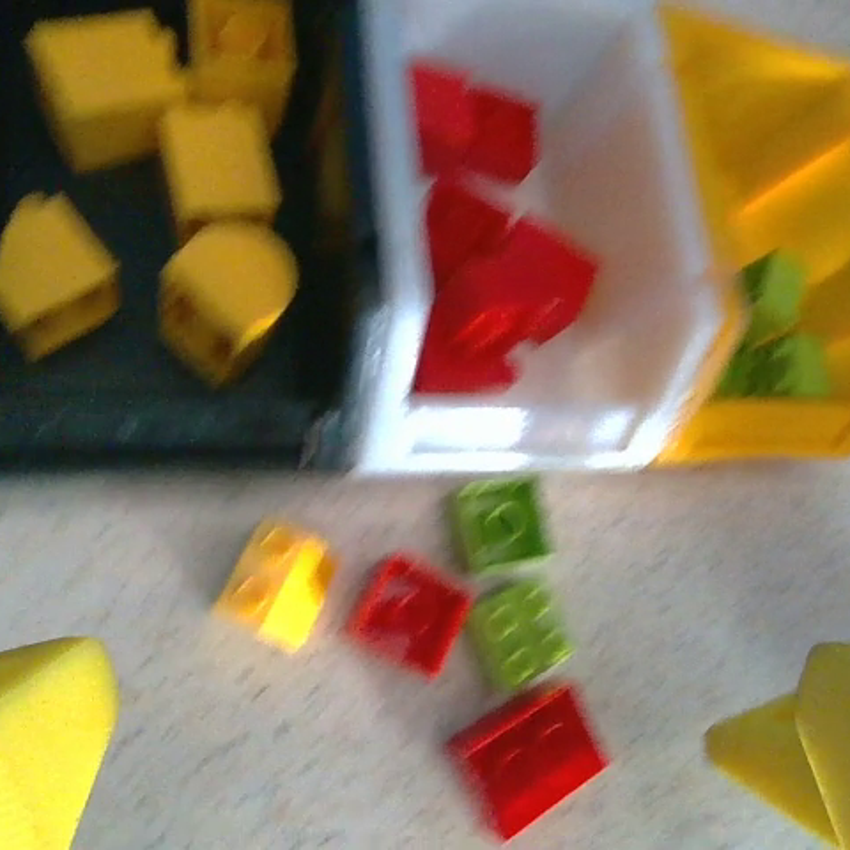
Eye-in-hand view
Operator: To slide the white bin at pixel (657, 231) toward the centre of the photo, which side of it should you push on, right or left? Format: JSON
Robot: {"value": "right"}
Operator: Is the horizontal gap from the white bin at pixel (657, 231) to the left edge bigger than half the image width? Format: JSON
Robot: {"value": "yes"}
